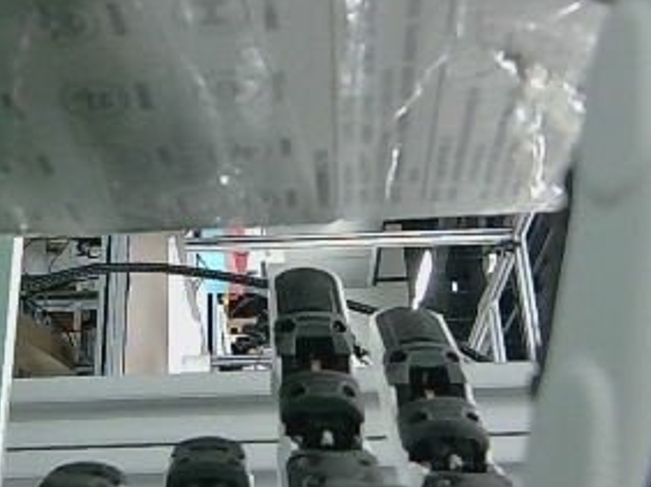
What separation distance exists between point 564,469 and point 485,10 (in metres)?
0.07

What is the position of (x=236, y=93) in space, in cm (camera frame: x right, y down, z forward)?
(-1.2, -2.0, 14.2)

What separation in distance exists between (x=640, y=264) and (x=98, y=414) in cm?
39.0

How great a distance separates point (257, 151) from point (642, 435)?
0.337 feet

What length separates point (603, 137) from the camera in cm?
7.3

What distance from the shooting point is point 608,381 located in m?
0.07

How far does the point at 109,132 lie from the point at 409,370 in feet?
0.28

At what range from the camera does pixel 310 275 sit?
0.758ft

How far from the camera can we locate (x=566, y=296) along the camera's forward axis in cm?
7.4

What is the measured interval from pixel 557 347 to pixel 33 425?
0.39 metres

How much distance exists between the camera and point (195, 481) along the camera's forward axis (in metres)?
0.19

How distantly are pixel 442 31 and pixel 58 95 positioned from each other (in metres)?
0.05

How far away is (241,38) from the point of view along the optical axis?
0.13 metres

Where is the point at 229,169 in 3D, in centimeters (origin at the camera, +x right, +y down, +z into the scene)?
(-1.5, -1.2, 17.1)

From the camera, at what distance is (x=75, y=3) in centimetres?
11.9

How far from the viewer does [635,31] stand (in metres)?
0.07

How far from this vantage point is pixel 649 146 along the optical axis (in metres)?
0.07

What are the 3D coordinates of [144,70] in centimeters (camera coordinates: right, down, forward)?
(-2.3, -2.2, 13.4)
